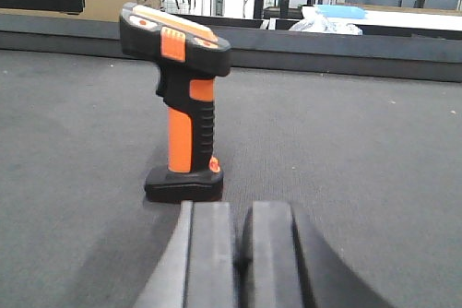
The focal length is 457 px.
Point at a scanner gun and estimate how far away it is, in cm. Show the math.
Pixel: (181, 109)
Endpoints: (174, 15), (174, 200)
Size in pixels = 200 - 15 = 185 px
Physical size ~ 17.6 cm
Depth = focal length * physical size / size in pixels = 457 * 17.6 / 185 = 43.5 cm
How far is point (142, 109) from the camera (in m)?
0.699
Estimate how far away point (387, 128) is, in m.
0.674
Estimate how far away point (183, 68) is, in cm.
39.9
